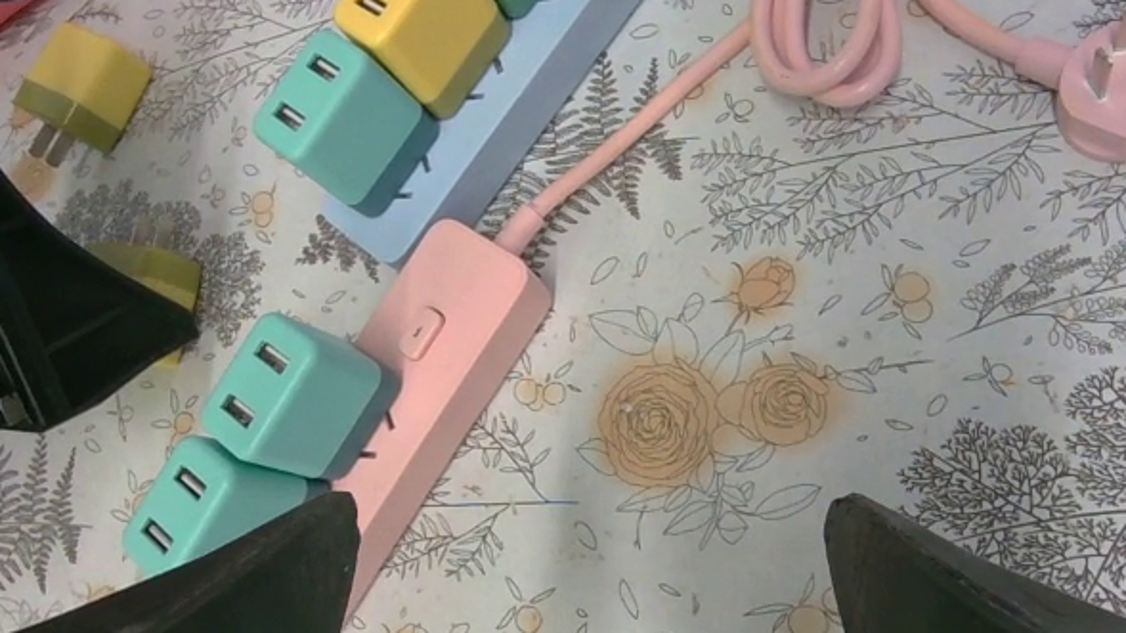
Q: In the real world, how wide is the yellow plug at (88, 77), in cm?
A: 4.6
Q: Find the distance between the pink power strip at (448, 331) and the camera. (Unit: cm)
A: 27.0
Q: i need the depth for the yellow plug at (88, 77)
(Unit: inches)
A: 13.9
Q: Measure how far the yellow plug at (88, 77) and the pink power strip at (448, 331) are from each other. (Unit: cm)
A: 22.5
